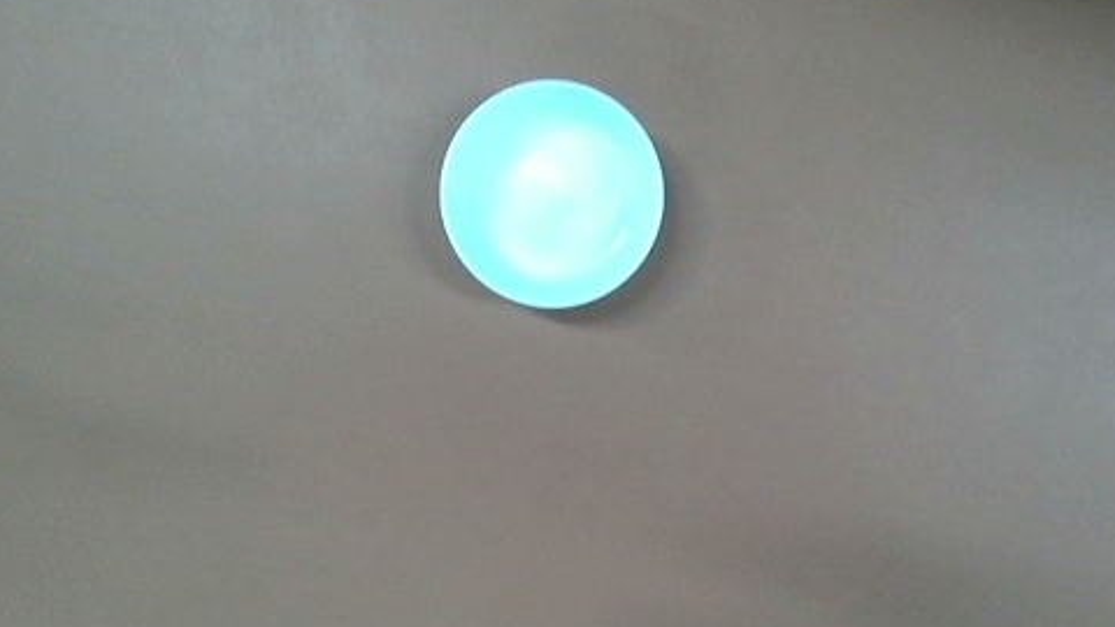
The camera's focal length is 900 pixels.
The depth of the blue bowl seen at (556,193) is 20.4 inches.
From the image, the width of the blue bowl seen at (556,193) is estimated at 4.9 inches.
